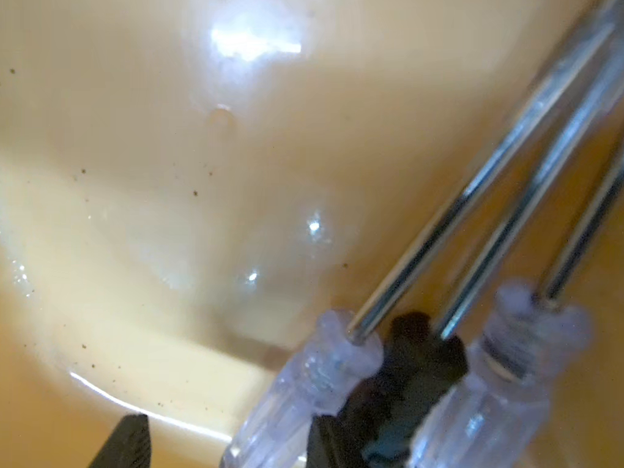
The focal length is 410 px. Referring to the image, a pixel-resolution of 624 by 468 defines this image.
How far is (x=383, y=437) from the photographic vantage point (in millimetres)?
118

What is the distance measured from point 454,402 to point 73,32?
0.393 ft

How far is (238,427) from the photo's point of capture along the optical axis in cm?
13.9

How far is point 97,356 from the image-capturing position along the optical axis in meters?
0.13

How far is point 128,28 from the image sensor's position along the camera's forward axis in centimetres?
7.1

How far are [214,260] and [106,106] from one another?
46 millimetres

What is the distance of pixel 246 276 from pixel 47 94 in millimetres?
64

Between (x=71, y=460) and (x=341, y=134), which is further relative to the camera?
(x=71, y=460)

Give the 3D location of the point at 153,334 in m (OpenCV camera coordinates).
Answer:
(-0.050, 0.029, 0.124)

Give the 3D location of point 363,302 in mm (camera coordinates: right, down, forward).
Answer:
(12, 16, 114)

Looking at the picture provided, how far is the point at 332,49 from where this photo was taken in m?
0.07

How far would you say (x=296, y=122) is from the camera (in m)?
0.08

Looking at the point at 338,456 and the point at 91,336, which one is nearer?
the point at 338,456

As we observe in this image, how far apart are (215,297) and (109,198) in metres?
0.04

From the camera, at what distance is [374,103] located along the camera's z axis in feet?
0.26

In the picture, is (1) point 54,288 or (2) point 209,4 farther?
(1) point 54,288

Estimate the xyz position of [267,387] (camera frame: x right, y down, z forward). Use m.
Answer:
(-0.015, 0.044, 0.131)

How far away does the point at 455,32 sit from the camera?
0.242 feet

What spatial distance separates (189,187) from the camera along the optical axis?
0.307ft

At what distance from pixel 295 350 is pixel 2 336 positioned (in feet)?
0.29

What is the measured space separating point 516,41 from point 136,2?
6.5cm
